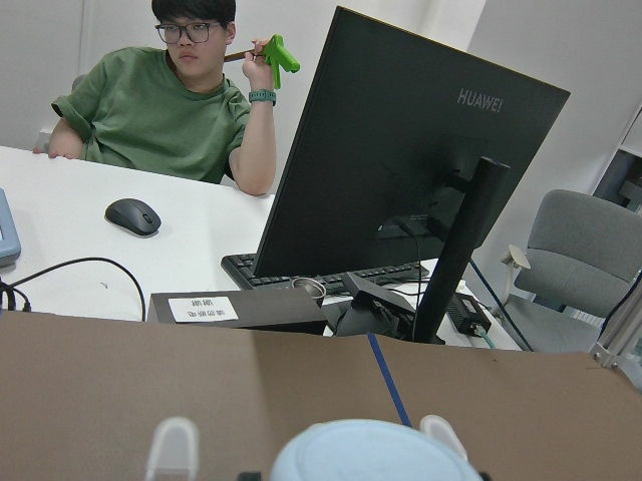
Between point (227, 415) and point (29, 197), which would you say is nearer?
point (227, 415)

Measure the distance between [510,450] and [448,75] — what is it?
1.389 feet

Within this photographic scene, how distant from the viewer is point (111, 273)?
2.353ft

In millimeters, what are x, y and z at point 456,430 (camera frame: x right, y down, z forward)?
(139, 198, 478)

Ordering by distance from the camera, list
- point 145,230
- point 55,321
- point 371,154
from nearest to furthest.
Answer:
1. point 55,321
2. point 371,154
3. point 145,230

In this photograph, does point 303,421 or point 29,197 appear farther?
point 29,197

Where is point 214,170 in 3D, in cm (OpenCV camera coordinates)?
(-30.0, -18.9, 128.6)

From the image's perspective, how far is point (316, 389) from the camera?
0.472 meters

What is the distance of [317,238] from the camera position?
1.926 ft

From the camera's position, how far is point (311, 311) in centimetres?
65.8

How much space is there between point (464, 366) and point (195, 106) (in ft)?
3.199

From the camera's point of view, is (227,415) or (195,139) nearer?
(227,415)

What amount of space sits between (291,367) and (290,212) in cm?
17.3

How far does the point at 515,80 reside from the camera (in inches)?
25.61

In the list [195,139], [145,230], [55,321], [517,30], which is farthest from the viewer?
[517,30]

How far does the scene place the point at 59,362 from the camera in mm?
411

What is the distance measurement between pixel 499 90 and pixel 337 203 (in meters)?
0.283

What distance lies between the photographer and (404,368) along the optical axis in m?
0.543

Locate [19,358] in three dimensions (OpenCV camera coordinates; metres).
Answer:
(-0.264, 0.104, 0.404)

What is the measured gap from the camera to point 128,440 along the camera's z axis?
0.364m

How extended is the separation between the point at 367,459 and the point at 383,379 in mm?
389

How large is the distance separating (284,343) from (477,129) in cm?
39.6

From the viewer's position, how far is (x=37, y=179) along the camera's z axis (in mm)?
909
